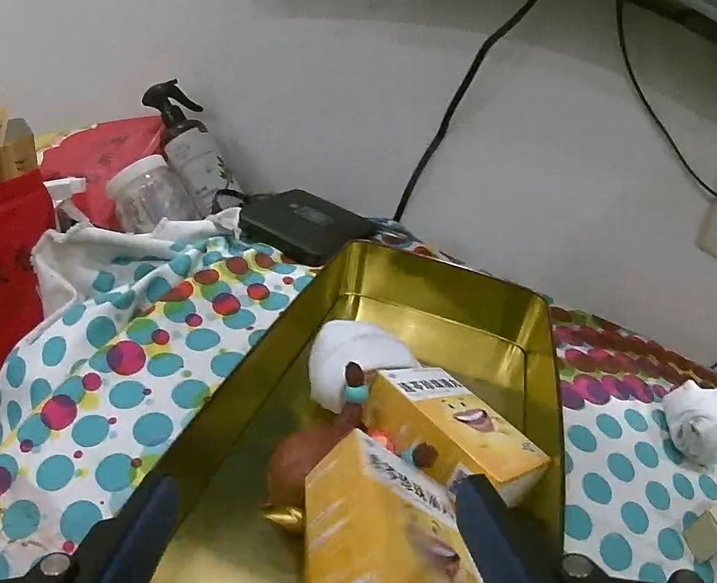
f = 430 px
Q: Which one is more in the foreground, pixel (630, 406) or pixel (432, 470)? Reply in plain English.
A: Pretty sure it's pixel (432, 470).
Q: Guess how far pixel (539, 142) is from the lens. A rough figure will do. Reply in plain English.
A: 36 centimetres from the camera.
Q: Distance of pixel (249, 183) from the lens? A rough figure will do. Reply in plain English.
A: Around 51 centimetres.
Q: How far off is pixel (158, 273) from whoever took this picture? A rough figure will do. Reply in plain English.
A: It's roughly 33 centimetres from the lens.
Q: Tell me the distance from the viewpoint to pixel (68, 494). A rough figure will do. Reply in plain English.
A: Looks like 16 centimetres.
Q: What's the depth of pixel (77, 362) in this frame? A rough figure will do. Reply in plain English.
A: Roughly 25 centimetres from the viewpoint.
Q: Please give distance of pixel (68, 494) from pixel (77, 362). A rough figure will do. Reply in plain English.
A: Looks like 12 centimetres.
Q: Could you work out the distance between pixel (630, 406) and pixel (432, 470)? A rough figure will do. Reply in plain English.
A: Looks like 22 centimetres.
